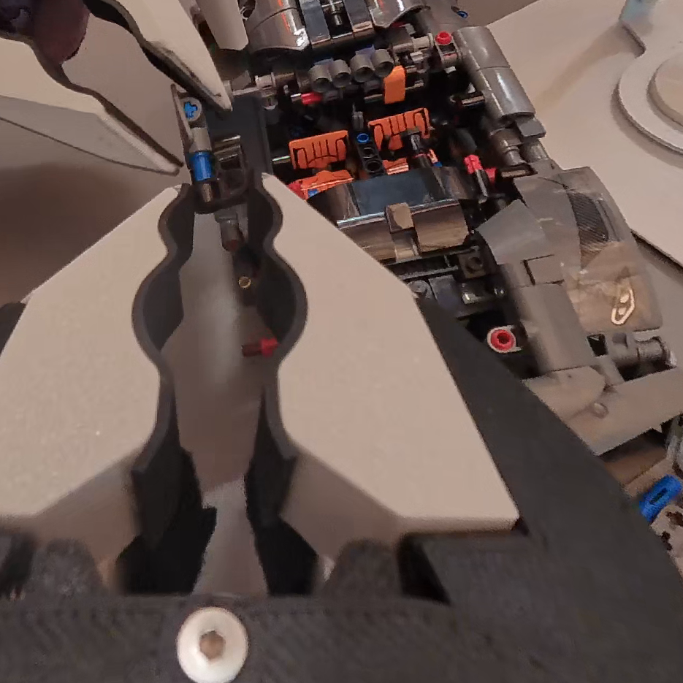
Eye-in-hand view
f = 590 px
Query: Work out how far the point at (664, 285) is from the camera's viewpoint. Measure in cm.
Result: Roughly 23.8 cm.
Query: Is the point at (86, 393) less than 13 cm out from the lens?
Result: Yes.
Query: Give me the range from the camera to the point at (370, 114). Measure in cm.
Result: Roughly 23.1 cm.
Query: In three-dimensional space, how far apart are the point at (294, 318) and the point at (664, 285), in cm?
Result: Roughly 18.5 cm.
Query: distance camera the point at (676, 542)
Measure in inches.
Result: Roughly 7.6 in.
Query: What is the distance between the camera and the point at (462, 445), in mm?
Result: Roughly 79 mm.
